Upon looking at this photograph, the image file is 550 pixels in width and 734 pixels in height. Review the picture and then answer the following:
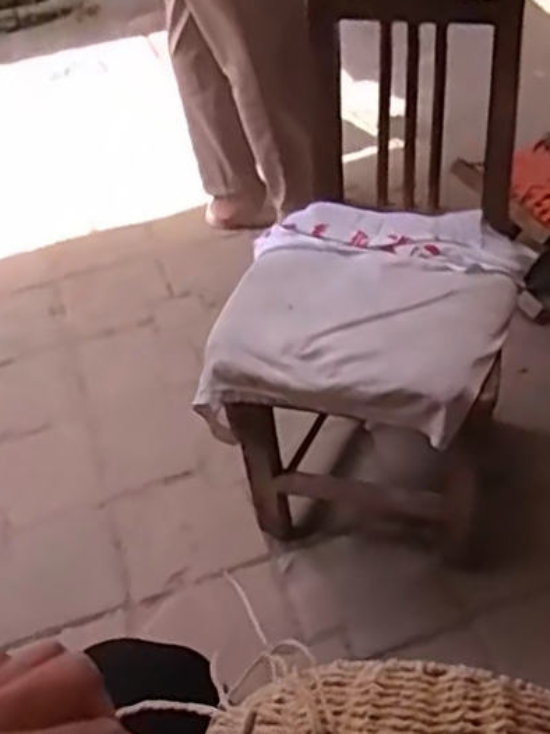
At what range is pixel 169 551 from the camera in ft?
3.839

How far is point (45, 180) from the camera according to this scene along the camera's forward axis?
258.3cm

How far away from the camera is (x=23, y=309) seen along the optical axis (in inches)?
66.11

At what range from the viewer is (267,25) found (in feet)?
4.581

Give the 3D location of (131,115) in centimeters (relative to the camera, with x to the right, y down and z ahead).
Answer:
(-42.2, -74.9, 266.3)

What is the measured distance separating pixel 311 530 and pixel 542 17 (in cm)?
203.7

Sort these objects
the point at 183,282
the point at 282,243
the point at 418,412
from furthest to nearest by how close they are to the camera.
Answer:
the point at 183,282 → the point at 282,243 → the point at 418,412

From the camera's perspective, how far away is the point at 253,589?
110.2cm

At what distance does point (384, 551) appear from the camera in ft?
3.742

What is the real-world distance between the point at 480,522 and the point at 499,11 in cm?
64.9

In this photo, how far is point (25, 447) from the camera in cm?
138.2

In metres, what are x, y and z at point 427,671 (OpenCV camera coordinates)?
(0.081, 0.162, 0.420)

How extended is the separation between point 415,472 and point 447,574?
194mm

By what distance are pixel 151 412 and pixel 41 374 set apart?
9.17 inches

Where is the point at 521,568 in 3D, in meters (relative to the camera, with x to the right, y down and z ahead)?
(0.328, 0.269, 1.060)

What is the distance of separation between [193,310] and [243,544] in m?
0.647

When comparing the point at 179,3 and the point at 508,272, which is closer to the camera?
the point at 508,272

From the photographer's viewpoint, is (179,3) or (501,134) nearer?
(501,134)

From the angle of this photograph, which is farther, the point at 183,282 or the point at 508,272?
the point at 183,282

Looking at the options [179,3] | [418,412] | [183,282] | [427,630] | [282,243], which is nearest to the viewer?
[418,412]

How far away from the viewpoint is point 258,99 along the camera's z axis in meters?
1.480

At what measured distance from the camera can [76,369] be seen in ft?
5.071

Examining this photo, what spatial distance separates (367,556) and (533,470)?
29.2 centimetres
